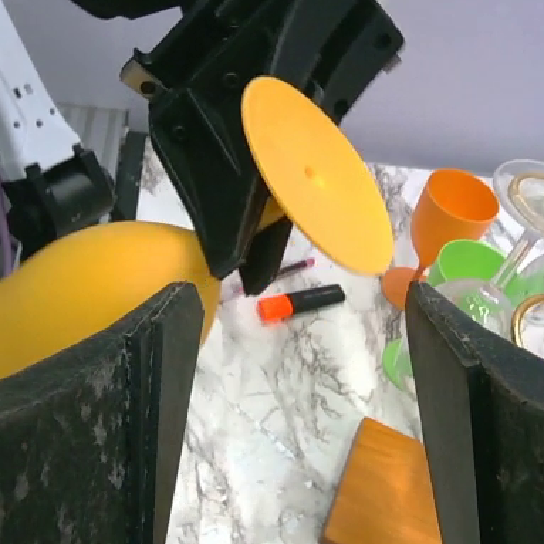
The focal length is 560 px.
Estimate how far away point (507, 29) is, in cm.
80.1
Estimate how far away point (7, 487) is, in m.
0.06
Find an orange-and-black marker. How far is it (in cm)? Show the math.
Location: (276, 310)
Edges: (257, 313), (345, 294)
Span in pixels = √((345 - 257)² + (313 - 294)²) = 90 px
Physical span ≈ 10.7 cm
Depth = focal length × physical span / span in pixels = 560 × 10.7 / 90 = 66.6 cm
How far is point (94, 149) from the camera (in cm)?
73.8
